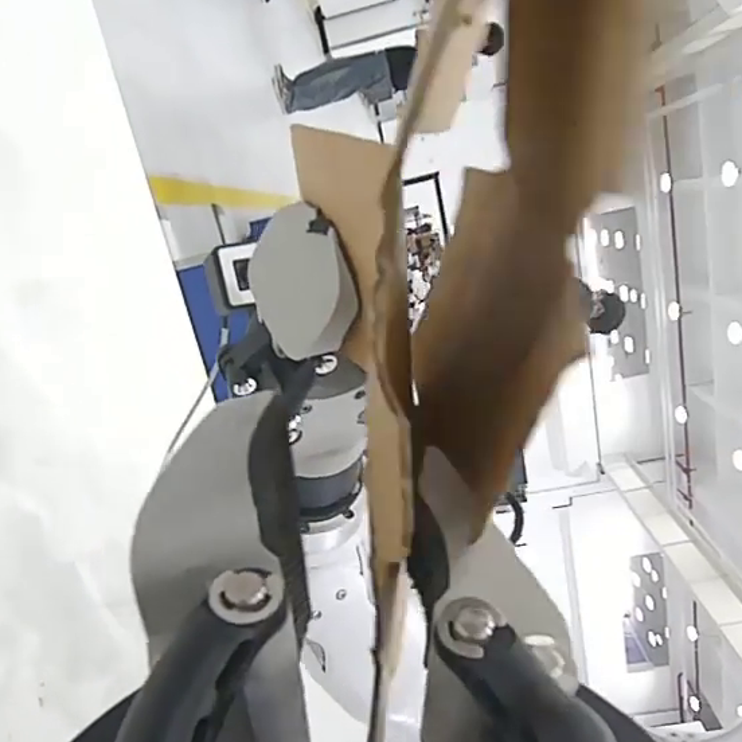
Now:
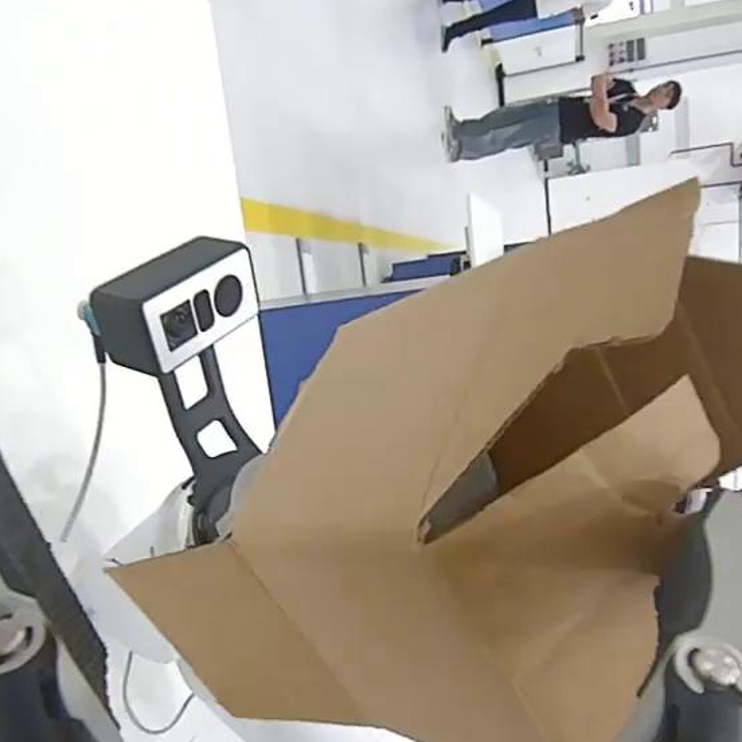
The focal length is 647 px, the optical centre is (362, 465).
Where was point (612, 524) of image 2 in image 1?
moved
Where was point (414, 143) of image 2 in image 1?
[249, 96]
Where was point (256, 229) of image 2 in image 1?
hidden
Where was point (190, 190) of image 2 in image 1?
[97, 149]
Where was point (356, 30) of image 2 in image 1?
out of view
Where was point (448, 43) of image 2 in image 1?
out of view
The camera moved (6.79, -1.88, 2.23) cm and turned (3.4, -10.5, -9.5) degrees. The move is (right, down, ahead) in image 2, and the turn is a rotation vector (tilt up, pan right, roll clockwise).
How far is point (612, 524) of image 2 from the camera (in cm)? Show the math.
Same point in image 1: it moved, so can't triangulate
Estimated depth: about 12.0 cm
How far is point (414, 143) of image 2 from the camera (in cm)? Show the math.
Same point in image 1: (249, 96)
Lens distortion: too large to triangulate
Estimated depth: about 387.8 cm
